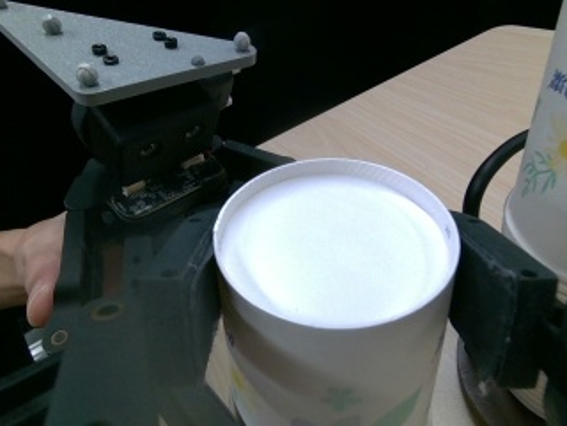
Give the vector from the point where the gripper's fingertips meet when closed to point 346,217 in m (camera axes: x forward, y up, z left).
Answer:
(-0.022, 0.005, -0.003)

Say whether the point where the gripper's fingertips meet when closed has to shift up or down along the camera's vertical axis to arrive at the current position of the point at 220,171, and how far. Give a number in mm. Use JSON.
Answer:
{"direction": "up", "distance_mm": 25}

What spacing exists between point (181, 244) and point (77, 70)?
79 millimetres

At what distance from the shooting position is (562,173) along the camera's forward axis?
0.368 feet

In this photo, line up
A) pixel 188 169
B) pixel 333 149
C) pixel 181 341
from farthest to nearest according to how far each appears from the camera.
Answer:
1. pixel 333 149
2. pixel 188 169
3. pixel 181 341

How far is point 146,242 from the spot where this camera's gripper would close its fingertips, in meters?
0.071

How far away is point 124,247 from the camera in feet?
0.465

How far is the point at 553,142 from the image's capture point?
4.43 inches

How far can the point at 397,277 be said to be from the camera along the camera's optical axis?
79 mm

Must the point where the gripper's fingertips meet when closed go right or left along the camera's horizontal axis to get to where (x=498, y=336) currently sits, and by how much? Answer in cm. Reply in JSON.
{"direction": "right", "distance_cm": 2.9}

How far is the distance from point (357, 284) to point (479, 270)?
26 mm

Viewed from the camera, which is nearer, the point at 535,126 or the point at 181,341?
the point at 181,341

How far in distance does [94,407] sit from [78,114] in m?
0.127

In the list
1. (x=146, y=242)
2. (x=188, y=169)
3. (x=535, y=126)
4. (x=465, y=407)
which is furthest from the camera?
(x=465, y=407)

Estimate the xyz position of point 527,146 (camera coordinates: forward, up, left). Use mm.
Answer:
(130, 23, -85)

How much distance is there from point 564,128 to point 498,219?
0.201 meters

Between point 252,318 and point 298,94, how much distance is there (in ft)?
2.984

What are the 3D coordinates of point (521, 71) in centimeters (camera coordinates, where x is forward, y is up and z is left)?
(43.2, 16.3, -27.5)

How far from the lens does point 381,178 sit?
97 mm

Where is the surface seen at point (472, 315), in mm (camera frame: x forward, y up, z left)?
(82, -22, -41)

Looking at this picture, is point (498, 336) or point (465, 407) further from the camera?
point (465, 407)

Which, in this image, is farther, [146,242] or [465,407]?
[465,407]

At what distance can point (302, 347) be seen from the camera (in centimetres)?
7.1

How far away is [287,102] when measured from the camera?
922mm

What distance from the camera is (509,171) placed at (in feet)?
1.059

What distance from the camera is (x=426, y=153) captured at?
0.380 metres
